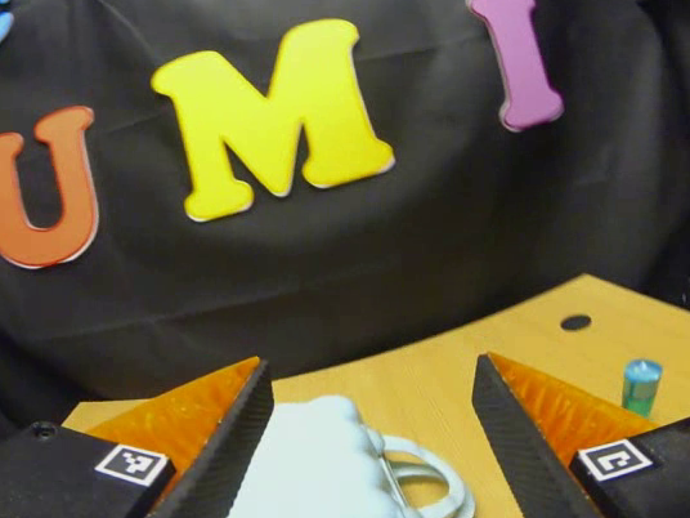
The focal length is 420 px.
**Give me the depth of the spot at (149, 321). Use mm. Leave out the unit.**
655

**From this vantage point, how far off is the spot at (519, 248) (mm)? Leave out the unit.**
699

**What depth does the camera see the spot at (170, 178) at (mm)? Leave out the unit.**
591

**Please report the distance between the lens and the spot at (635, 124). Use mm. Leave out the unit.**
632

**Which is farther away in this picture, the spot at (205, 432) or the spot at (488, 93)?**
spot at (488, 93)

**the depth at the spot at (592, 295) (mm)? Leave out the unit.**
647

